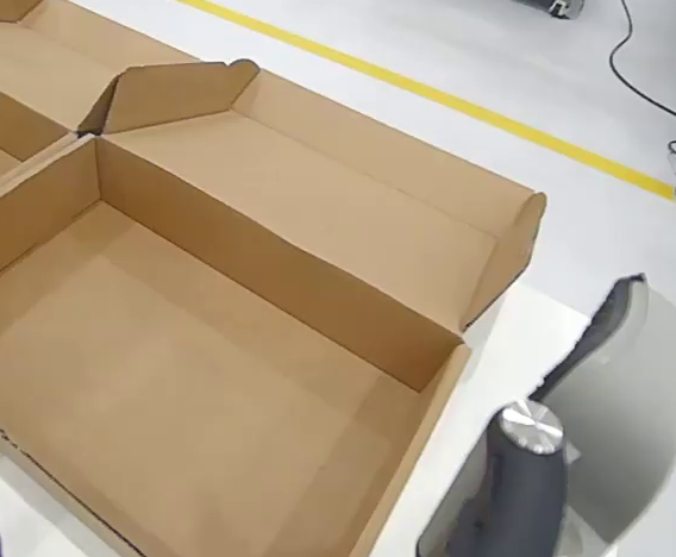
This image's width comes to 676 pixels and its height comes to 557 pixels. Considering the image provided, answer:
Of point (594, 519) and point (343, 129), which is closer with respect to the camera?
point (594, 519)

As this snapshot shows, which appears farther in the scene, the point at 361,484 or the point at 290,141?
the point at 290,141

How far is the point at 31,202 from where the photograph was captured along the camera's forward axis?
0.401 m

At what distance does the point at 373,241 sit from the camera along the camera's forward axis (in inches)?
18.01

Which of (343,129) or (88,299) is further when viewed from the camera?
(343,129)

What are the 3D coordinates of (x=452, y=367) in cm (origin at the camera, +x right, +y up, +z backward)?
(6.8, -5.5, -37.0)

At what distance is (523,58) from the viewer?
241.1 centimetres

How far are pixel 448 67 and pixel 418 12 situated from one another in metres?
0.497

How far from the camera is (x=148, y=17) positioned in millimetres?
2002

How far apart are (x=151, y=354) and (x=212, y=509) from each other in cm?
11.8

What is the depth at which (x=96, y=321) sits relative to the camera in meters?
0.401

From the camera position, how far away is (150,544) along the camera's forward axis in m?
0.315

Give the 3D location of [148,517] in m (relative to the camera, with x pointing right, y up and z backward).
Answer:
(-0.113, -0.142, -0.325)

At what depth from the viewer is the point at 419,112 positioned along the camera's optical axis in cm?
193.3

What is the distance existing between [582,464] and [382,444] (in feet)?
1.037

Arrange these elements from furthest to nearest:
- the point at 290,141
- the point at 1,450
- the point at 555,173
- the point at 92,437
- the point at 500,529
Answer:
1. the point at 555,173
2. the point at 290,141
3. the point at 92,437
4. the point at 1,450
5. the point at 500,529

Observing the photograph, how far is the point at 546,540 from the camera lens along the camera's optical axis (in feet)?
0.258

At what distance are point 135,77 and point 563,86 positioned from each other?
2210mm

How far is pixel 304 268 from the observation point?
1.359ft

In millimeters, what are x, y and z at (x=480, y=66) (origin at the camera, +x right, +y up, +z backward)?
(540, 830, -2275)

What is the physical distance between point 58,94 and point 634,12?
10.999ft

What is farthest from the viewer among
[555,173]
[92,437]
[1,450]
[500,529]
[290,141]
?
[555,173]

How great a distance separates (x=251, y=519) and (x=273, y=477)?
0.030m
